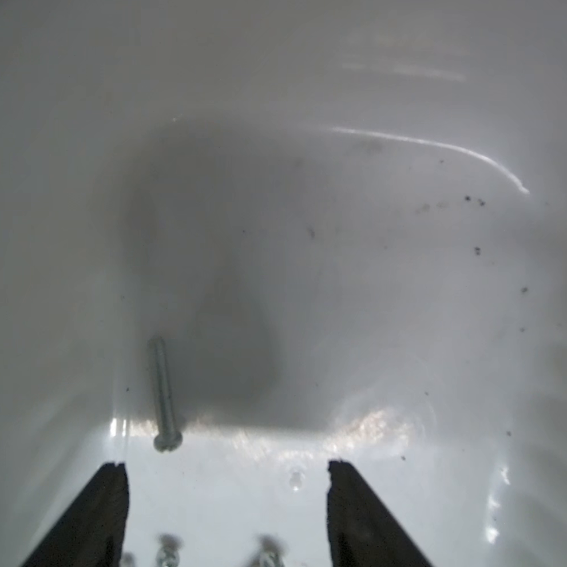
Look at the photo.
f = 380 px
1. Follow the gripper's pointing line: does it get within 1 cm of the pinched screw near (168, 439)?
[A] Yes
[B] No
B
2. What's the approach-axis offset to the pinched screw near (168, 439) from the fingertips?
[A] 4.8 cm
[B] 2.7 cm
B
